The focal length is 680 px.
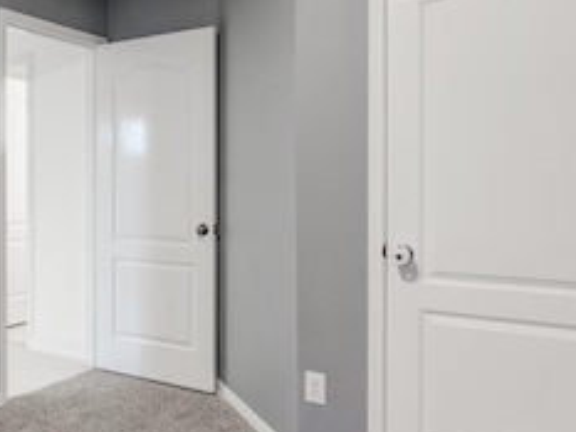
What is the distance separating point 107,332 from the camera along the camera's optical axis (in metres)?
4.00

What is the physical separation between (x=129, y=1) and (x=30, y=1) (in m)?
0.72

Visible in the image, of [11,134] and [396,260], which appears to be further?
[11,134]

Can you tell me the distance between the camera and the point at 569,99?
2.43 meters

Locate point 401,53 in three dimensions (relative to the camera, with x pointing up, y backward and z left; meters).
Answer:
(0.59, -2.61, -0.37)

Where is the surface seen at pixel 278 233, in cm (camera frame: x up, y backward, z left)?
(-7, -306, 7)

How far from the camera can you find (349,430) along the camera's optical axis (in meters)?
2.74

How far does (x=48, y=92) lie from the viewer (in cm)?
427

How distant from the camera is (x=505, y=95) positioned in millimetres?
2500

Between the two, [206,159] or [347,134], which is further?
[206,159]

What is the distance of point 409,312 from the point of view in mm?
2648

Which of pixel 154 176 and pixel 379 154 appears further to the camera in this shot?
pixel 154 176

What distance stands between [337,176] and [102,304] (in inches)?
76.8

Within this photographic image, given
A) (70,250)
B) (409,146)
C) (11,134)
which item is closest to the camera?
(409,146)

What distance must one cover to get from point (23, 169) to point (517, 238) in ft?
14.4

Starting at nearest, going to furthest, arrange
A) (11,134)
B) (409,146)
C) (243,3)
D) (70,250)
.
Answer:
(409,146) → (243,3) → (70,250) → (11,134)

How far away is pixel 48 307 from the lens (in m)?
4.38

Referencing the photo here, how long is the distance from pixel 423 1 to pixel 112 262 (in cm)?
228

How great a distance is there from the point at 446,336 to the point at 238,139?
1.41 m

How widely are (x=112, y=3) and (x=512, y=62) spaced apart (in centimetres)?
246

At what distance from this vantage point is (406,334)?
2.66 meters

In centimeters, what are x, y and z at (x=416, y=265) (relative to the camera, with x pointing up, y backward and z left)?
(-17, -264, -42)

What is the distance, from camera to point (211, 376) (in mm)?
3733
